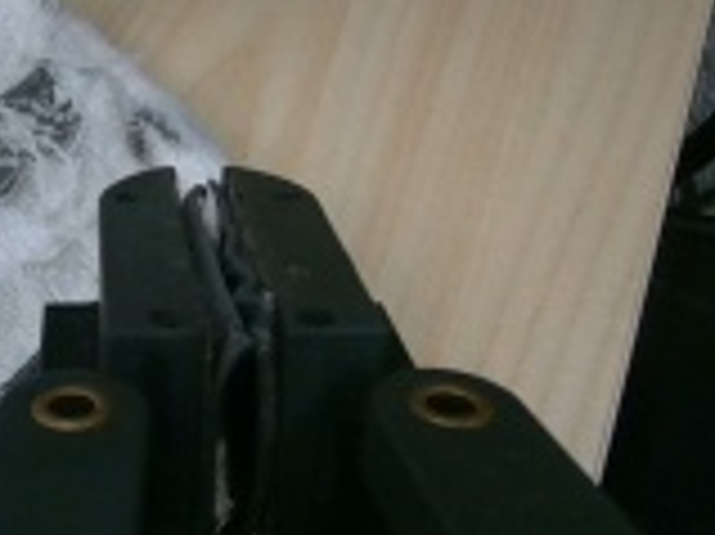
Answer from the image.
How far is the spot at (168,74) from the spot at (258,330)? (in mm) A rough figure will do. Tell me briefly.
They're about 70 millimeters apart.
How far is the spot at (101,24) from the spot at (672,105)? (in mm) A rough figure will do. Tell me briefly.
They're about 83 millimeters apart.
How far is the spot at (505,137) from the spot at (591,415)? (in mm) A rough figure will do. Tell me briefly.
They're about 39 millimeters apart.
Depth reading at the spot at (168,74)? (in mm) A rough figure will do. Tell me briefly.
141 millimeters from the camera.
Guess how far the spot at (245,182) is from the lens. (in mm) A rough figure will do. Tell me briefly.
Depth: 102 millimeters.
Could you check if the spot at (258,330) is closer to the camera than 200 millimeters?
yes
